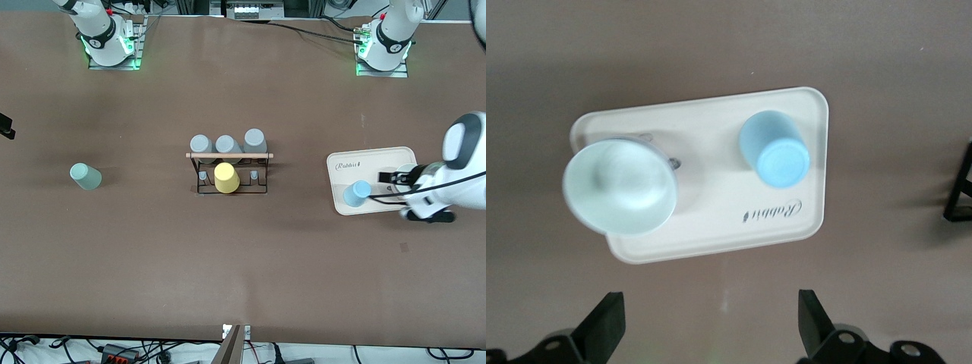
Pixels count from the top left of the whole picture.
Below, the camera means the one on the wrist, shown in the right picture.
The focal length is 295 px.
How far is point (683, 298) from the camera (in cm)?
48.6
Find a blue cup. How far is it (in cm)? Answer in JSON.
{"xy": [775, 148], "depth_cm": 29.1}
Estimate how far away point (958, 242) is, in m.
0.50
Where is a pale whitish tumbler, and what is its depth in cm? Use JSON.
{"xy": [620, 185], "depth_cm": 36.6}
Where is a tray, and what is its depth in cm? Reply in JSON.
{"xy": [713, 227], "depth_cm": 42.9}
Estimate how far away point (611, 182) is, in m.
0.36
